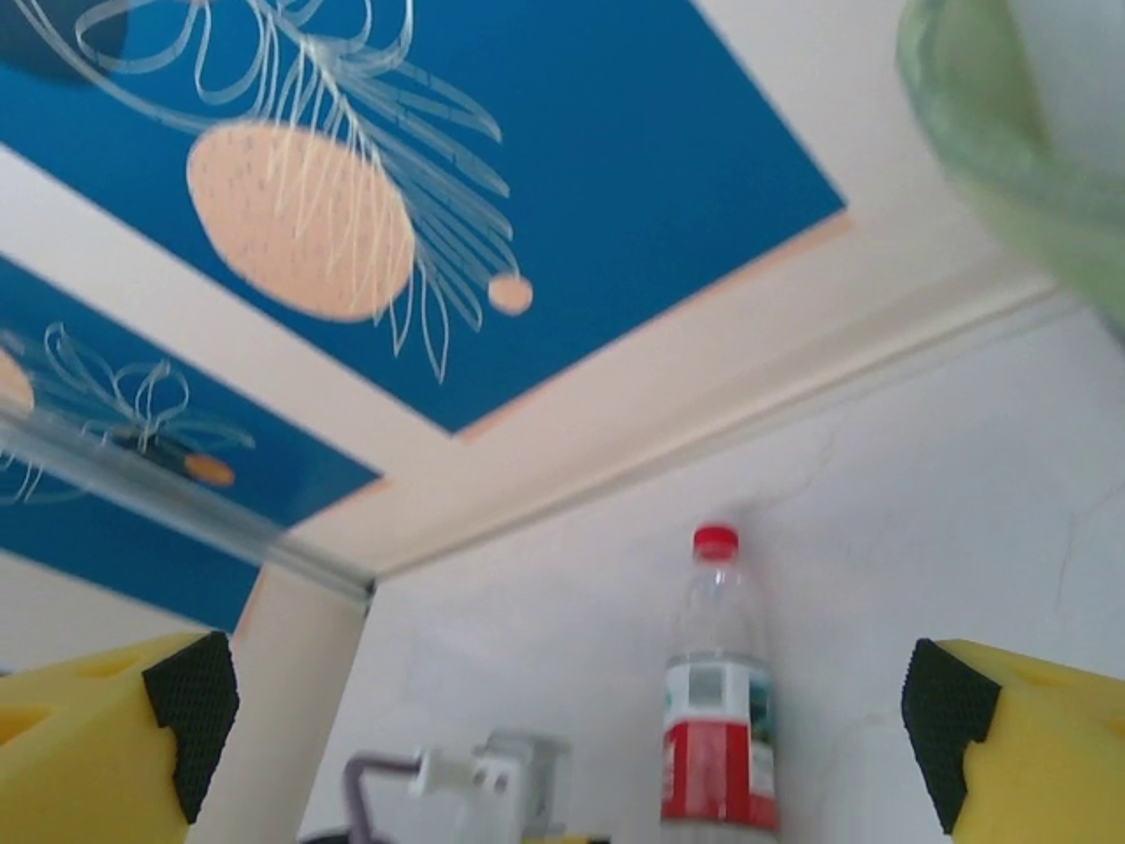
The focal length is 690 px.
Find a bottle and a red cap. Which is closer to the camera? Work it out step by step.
Bottle: pixel (721, 800), depth ≈ 36.9 cm
Red cap: pixel (716, 540), depth ≈ 48.1 cm
Compare the depths: 36.9 < 48.1
Closer to the camera: bottle
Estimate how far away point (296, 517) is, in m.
0.879
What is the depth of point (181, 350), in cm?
63.9
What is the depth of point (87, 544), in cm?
78.1
